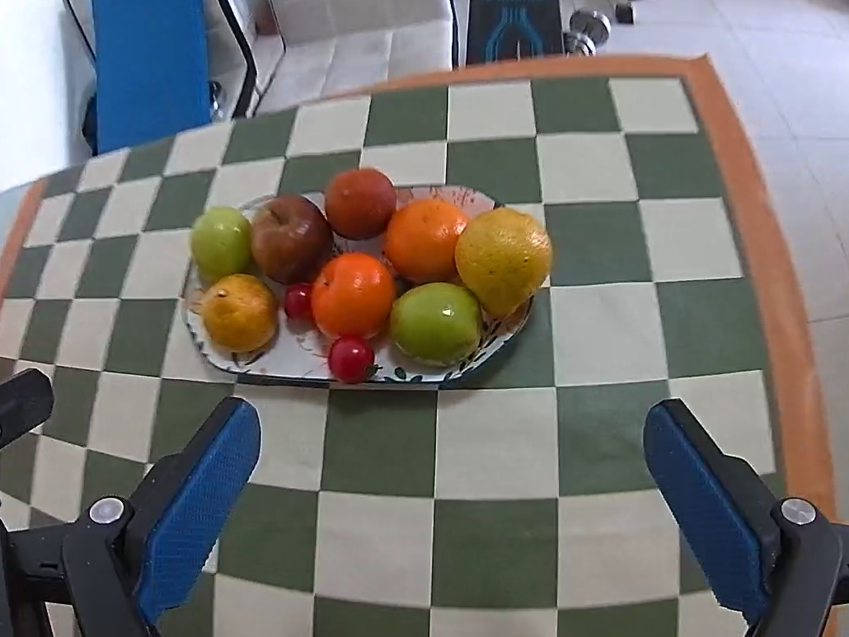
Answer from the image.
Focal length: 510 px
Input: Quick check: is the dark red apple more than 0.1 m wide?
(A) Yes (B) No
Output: (B)
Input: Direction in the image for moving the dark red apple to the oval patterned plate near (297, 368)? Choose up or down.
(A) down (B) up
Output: (A)
